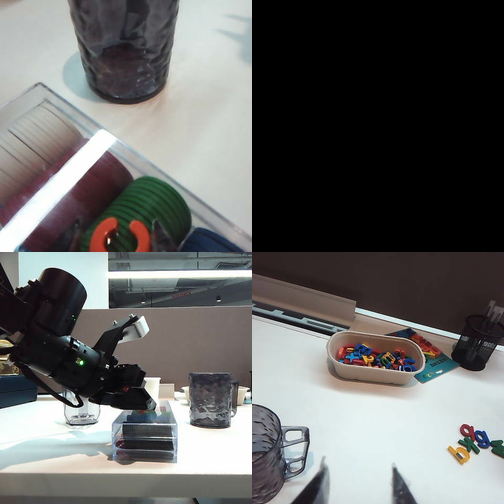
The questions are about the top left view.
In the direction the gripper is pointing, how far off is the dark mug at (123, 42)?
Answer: Looks like 105 millimeters.
